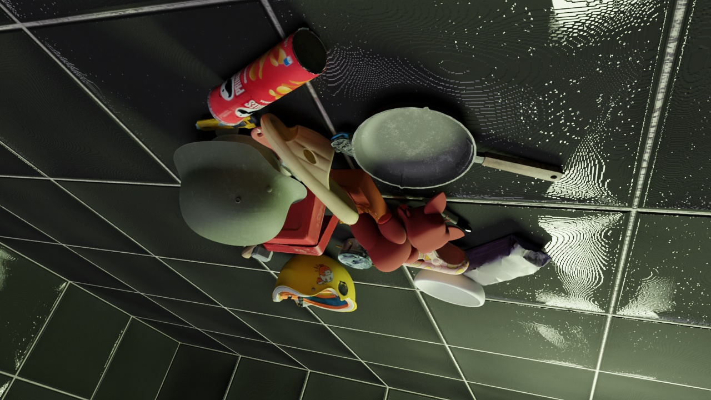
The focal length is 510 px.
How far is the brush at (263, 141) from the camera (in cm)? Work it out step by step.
Opposite edges: (258, 126), (298, 180)
Actual size parallel to the image plane: about 12.8 cm
Size in pixels = sqrt((298 - 258)^2 + (180 - 126)^2) = 67 px
Depth = focal length * actual size / size in pixels = 510 * 12.8 / 67 = 97.4 cm
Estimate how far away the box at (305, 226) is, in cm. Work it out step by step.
Opposite edges: (309, 189), (266, 250)
Actual size parallel to the image plane: about 16.5 cm
Size in pixels = sqrt((309 - 266)^2 + (250 - 189)^2) = 75 px
Depth = focal length * actual size / size in pixels = 510 * 16.5 / 75 = 112.2 cm
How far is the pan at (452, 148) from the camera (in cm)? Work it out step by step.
Opposite edges: (362, 168), (560, 168)
Actual size parallel to the image plane: about 32.9 cm
Size in pixels = 560 - 362 = 198 px
Depth = focal length * actual size / size in pixels = 510 * 32.9 / 198 = 84.7 cm
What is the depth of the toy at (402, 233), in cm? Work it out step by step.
Opposite edges: (352, 233), (464, 233)
Actual size parallel to the image plane: about 22.6 cm
Size in pixels = 464 - 352 = 112 px
Depth = focal length * actual size / size in pixels = 510 * 22.6 / 112 = 102.9 cm
